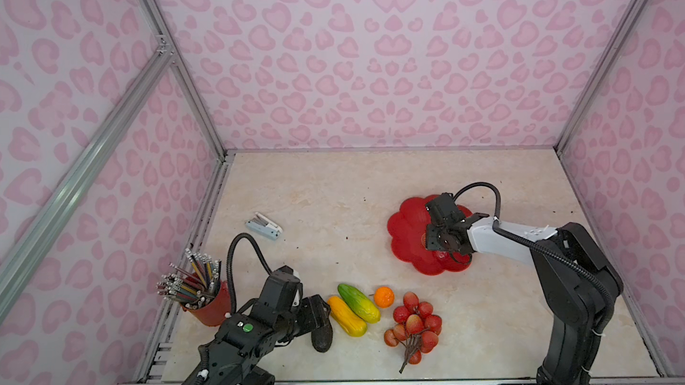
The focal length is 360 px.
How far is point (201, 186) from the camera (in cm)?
116.3
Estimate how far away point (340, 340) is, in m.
0.841
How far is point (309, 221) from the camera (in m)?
1.053
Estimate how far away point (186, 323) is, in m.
0.864
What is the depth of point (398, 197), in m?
1.102
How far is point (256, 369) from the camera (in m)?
0.684
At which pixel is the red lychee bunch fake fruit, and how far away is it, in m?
(416, 328), 0.766 m
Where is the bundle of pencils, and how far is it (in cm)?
(193, 285), 80.8 cm
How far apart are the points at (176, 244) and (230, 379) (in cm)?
61.8
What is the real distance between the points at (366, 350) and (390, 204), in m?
0.417
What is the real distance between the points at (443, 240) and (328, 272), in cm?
33.0
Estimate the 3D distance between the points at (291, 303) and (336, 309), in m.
0.198
